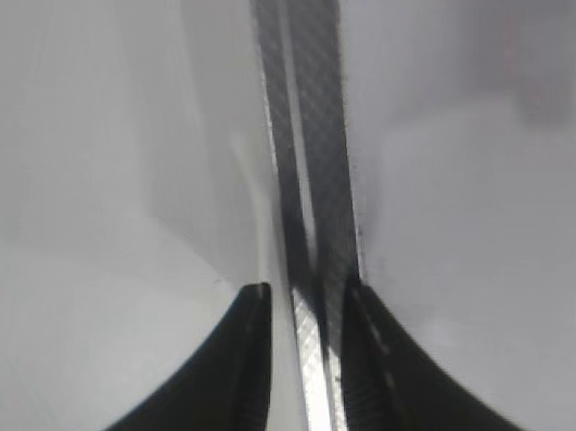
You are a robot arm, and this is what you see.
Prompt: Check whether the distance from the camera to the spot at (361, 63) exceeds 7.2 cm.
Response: yes

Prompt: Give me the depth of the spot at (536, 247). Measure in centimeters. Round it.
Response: Somewhere near 13 cm.

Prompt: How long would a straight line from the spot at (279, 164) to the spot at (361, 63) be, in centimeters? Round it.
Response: It's about 3 cm.

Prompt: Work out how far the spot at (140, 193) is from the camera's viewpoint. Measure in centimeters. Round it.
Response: Close to 13 cm.

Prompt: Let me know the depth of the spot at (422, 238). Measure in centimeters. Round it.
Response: Close to 13 cm.

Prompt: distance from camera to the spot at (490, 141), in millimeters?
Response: Roughly 121 mm from the viewpoint.

